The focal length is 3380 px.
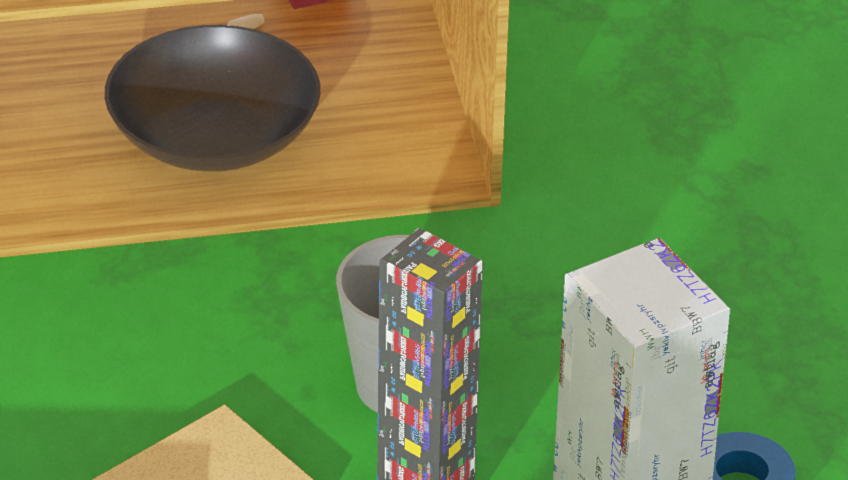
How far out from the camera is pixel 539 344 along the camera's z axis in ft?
7.04

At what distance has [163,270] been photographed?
2195mm

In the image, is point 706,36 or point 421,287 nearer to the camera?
point 421,287

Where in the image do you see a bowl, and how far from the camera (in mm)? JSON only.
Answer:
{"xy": [212, 96], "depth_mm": 2316}

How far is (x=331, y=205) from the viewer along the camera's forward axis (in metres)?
2.24

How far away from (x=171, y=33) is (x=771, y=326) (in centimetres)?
46.6

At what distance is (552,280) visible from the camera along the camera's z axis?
219.4 cm

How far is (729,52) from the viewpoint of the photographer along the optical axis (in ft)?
7.81

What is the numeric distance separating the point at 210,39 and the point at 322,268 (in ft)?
0.70

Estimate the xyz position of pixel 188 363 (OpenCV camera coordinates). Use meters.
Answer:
(-0.148, 0.078, 2.128)

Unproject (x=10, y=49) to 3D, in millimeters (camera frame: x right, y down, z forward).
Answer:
(-289, -133, 2358)

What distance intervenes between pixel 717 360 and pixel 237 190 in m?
0.46

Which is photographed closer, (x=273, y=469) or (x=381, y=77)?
(x=273, y=469)

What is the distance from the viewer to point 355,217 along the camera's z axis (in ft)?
7.33

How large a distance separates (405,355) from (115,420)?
0.776 feet

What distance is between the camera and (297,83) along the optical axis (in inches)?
90.40

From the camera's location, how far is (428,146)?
228.5 centimetres

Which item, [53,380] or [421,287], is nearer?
[421,287]
